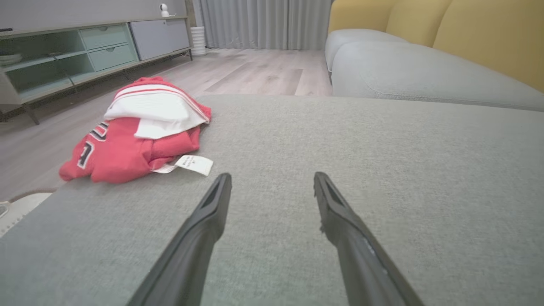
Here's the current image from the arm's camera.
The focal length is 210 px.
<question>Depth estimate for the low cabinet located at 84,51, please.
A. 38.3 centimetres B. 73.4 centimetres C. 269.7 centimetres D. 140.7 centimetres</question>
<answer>D.</answer>
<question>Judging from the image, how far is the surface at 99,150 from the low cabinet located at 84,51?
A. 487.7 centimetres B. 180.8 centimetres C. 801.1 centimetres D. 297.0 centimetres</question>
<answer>B.</answer>
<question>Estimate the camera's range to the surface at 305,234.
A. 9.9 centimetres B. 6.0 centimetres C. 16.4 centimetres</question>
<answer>C.</answer>
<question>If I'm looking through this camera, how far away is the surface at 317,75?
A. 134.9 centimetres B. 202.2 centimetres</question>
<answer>B.</answer>
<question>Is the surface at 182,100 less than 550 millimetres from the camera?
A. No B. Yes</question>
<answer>B.</answer>
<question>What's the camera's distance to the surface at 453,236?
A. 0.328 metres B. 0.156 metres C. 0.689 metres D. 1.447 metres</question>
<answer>B.</answer>
